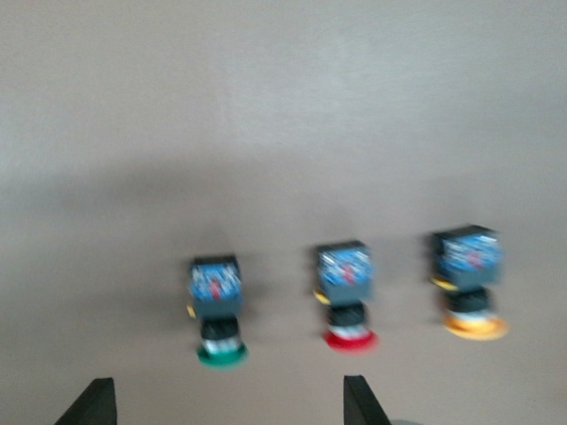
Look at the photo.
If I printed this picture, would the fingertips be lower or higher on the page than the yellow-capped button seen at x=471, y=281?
Lower
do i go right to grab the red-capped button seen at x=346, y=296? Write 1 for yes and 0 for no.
1
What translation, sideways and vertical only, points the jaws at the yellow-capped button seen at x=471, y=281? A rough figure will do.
Right by 16 cm / up by 2 cm
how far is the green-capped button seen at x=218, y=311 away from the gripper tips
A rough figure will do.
About 11 cm
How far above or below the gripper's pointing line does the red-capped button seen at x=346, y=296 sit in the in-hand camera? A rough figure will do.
Up by 1 cm
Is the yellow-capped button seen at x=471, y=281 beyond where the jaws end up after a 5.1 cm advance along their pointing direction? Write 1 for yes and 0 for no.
1
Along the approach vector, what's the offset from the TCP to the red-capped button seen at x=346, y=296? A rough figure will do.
About 11 cm
